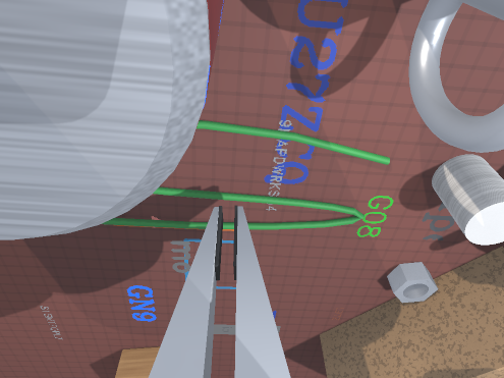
* **the nut located at <408, 277> depth along approach from fingertips:** 14 millimetres
* **the cylinder located at <481, 200> separation from fingertips:** 119 millimetres
* **the box located at <454, 344> L/R of the jaws:** right
* **range to the can located at <63, 63> from gripper tips:** 141 millimetres
* **sideways alignment to the nut located at <408, 277>:** right by 116 millimetres
